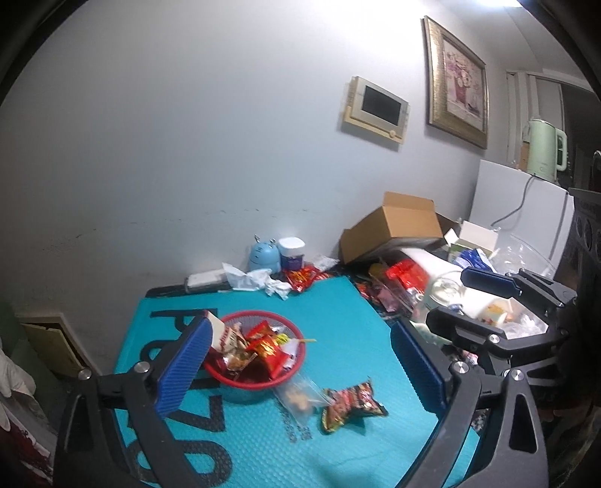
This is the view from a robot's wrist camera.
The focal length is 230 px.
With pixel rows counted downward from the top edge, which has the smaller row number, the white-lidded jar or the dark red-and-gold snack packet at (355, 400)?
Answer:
the white-lidded jar
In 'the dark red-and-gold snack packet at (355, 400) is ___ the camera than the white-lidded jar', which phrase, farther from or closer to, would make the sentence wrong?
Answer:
farther from
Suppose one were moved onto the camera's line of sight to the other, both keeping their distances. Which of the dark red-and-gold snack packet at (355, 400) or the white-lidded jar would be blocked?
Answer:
the white-lidded jar
